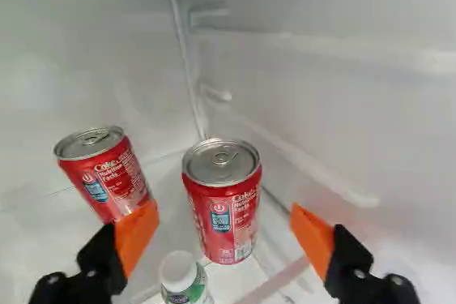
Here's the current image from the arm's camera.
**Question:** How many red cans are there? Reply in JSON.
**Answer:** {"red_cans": 2}

**Question:** checking depth order, the red can located at (223, 200) or the small white-capped bottle located at (186, 291) nearer the camera? Reply in plain English.
**Answer:** It's the red can.

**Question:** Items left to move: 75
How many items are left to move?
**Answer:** 75 items

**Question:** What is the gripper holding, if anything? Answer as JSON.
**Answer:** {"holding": null}

**Question:** How wide must the gripper open to fit around the red can located at (223, 200)? Reply in plain English.
**Answer:** Around 1.9in across.

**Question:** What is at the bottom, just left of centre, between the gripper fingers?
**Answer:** It is a small bottle with a white cap.

